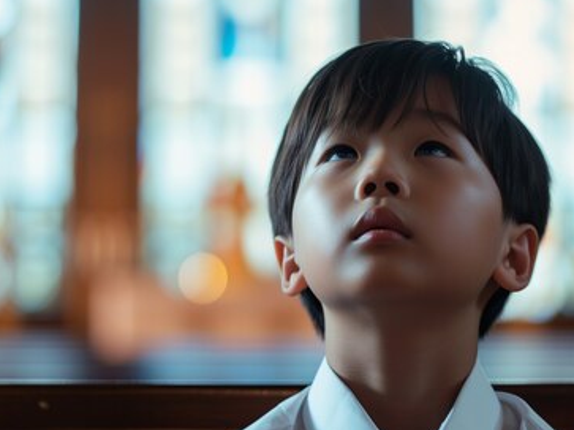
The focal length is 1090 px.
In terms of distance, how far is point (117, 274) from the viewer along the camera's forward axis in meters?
5.67

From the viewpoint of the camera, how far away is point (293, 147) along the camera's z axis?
81 cm

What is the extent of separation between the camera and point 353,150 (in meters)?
0.77

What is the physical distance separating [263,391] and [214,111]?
5065 millimetres

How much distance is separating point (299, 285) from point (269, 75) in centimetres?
514

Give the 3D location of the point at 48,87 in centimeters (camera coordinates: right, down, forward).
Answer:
(-128, -68, 586)

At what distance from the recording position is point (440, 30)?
5.87m

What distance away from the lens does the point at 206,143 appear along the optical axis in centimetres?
582

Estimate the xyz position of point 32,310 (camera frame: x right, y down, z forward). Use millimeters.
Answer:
(-1340, 504, 5746)

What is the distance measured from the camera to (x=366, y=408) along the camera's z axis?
2.49 feet

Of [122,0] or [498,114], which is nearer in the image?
[498,114]

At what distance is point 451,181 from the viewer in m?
0.73

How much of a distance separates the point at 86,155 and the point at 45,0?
2.95 feet

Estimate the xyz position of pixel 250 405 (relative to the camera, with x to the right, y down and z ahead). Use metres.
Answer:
(-0.03, 0.15, 0.83)

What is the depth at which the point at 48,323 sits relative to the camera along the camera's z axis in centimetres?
571

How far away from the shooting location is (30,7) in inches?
233

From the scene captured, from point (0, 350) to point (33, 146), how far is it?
3.60 feet

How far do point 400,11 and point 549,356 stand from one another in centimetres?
195

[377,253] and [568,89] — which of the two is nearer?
[377,253]

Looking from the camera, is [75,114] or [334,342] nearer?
[334,342]

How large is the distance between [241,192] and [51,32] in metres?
1.35
